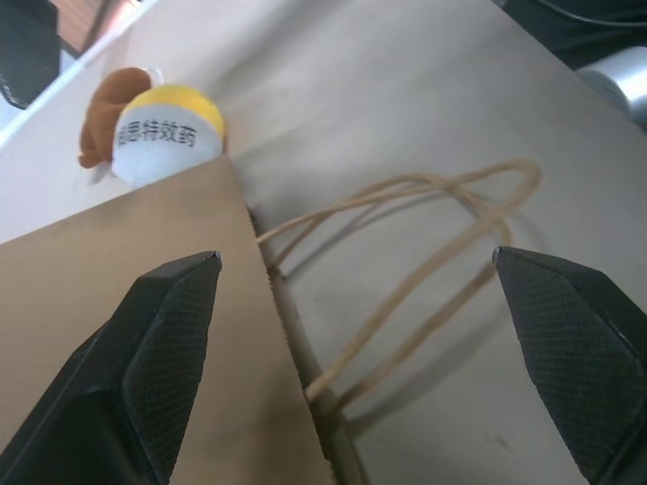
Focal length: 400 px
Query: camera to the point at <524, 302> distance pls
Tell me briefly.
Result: I'd estimate 89 mm.
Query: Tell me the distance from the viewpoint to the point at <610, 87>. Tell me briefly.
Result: Around 295 mm.
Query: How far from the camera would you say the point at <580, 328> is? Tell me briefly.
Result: Estimated at 69 mm.
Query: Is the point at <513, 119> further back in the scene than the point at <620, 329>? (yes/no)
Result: Yes.
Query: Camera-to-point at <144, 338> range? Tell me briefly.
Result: I'd estimate 63 mm.
